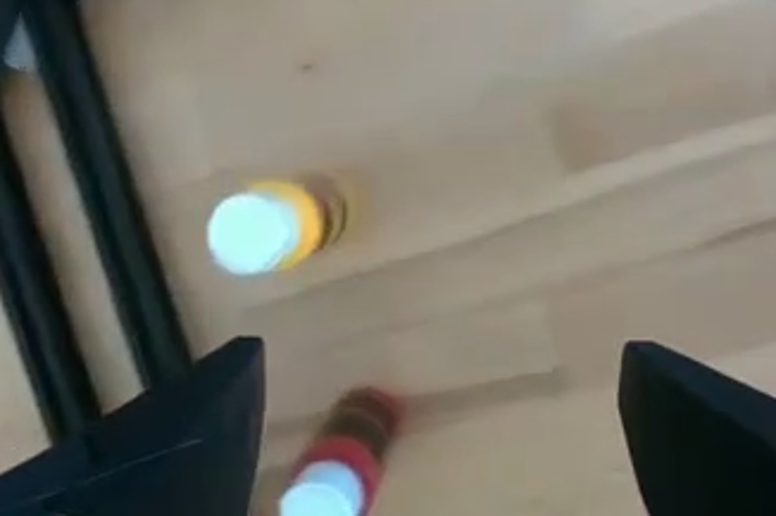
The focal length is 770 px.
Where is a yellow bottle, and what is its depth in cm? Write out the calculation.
Position in the image: (260, 227)
Endpoints: (267, 179), (285, 268)
Size in the image = sqrt((285 - 267)**2 + (268 - 179)**2) = 91 px
Real size ~ 3.3 cm
Distance from the camera = focal length * real size / size in the image = 770 * 3.3 / 91 = 27.9 cm
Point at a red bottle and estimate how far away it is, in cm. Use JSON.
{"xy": [327, 488], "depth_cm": 26.7}
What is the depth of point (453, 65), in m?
0.333
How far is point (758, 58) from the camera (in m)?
0.314
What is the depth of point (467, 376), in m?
0.348
